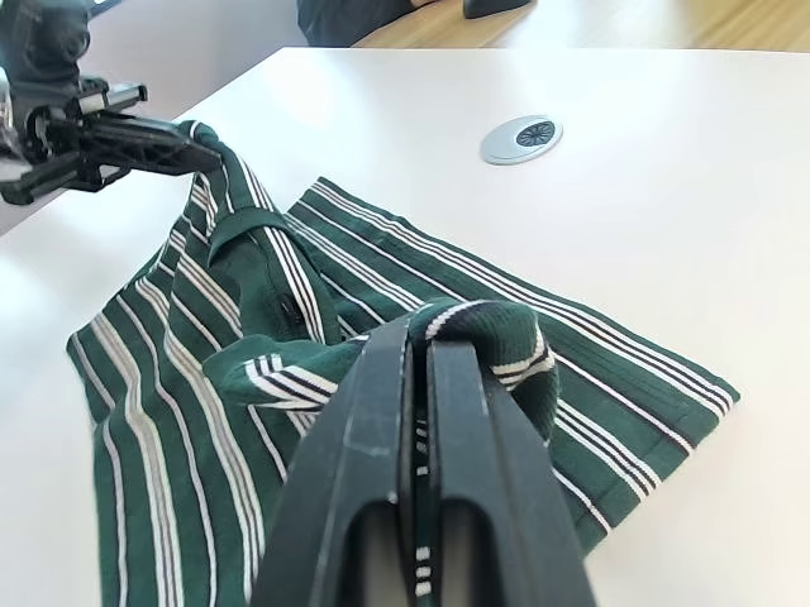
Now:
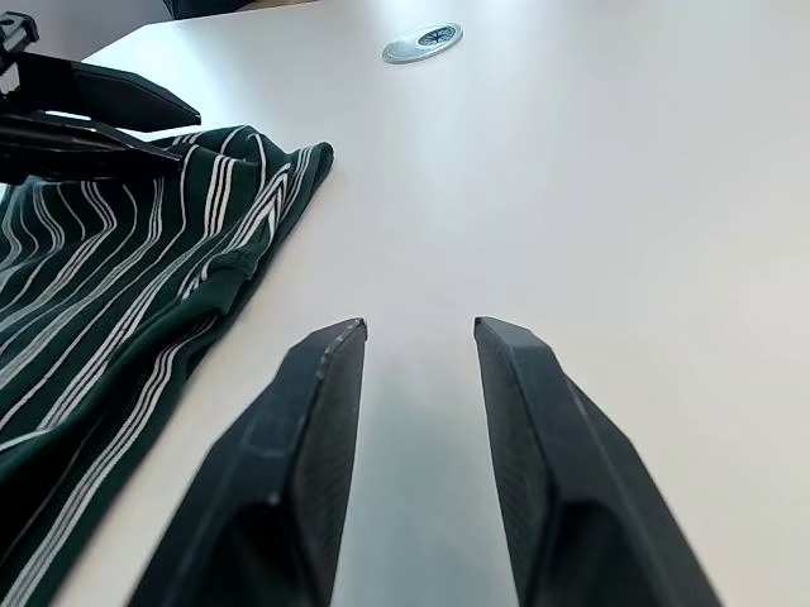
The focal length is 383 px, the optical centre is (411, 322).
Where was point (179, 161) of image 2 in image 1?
moved
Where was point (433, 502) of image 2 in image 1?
out of view
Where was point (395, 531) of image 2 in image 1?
out of view
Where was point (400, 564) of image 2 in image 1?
out of view
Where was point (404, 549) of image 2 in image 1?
out of view
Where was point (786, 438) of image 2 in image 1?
out of view
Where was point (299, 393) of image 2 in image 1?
on the gripper
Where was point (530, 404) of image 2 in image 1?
on the gripper
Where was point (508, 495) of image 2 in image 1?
on the gripper
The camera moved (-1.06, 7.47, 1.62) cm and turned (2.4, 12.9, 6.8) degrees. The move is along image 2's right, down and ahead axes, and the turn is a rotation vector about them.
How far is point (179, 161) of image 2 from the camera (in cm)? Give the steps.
In image 1: it moved, so can't triangulate
Depth ≈ 19.3 cm
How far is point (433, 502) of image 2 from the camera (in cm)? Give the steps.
In image 1: out of view, so can't triangulate
Depth ≈ 9.3 cm
